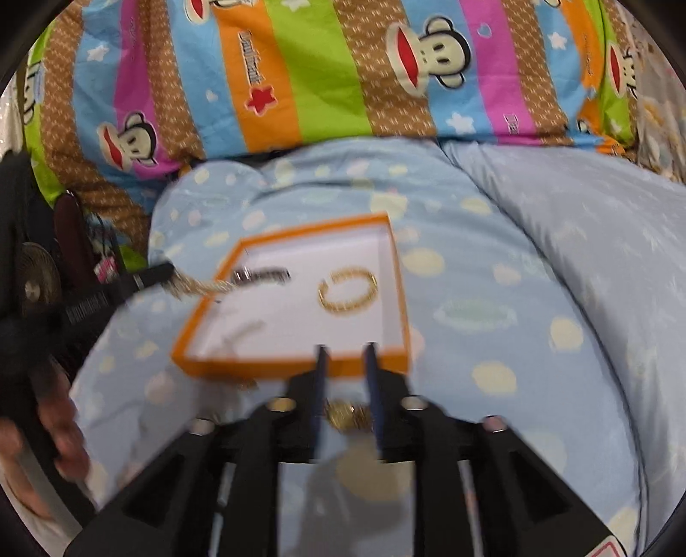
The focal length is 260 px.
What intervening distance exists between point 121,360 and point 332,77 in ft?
2.053

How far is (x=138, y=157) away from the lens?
462mm

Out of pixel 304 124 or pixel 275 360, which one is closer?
pixel 275 360

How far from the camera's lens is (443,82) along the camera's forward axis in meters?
0.422

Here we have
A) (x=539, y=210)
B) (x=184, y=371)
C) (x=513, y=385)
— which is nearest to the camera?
(x=513, y=385)

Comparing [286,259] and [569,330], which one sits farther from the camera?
[286,259]

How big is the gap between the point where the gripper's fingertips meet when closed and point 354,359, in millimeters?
43

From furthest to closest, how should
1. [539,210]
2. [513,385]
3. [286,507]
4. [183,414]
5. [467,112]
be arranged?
[467,112] → [539,210] → [183,414] → [513,385] → [286,507]

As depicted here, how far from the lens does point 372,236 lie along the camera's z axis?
1.090 feet

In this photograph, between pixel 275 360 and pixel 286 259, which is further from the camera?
pixel 286 259

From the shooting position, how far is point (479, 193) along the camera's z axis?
1.220 feet

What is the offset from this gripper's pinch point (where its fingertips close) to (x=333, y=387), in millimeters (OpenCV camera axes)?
(-10, 37, 57)

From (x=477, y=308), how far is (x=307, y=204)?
1.088 ft

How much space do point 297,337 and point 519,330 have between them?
0.194m

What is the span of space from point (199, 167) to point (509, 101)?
792 mm

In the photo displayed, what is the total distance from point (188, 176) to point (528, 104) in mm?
887

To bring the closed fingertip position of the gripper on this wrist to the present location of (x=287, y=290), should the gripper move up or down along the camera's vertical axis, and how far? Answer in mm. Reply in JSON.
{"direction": "up", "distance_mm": 34}

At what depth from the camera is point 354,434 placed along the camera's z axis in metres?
0.156

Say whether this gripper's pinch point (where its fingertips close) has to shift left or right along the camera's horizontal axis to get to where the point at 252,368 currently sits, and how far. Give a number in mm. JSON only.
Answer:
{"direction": "left", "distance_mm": 71}

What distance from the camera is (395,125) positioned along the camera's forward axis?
489 mm

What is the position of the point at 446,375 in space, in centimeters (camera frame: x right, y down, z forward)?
(7.3, 6.3, 17.3)

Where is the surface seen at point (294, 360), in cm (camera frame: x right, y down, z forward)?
(-3.4, 4.9, 17.5)

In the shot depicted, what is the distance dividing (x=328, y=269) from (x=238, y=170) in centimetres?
43.3

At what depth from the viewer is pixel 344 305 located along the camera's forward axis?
0.251 metres

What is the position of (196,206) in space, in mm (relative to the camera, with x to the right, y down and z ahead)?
(-374, -207, 574)

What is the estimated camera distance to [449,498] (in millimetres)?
40

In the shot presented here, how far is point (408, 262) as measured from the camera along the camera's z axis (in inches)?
11.10
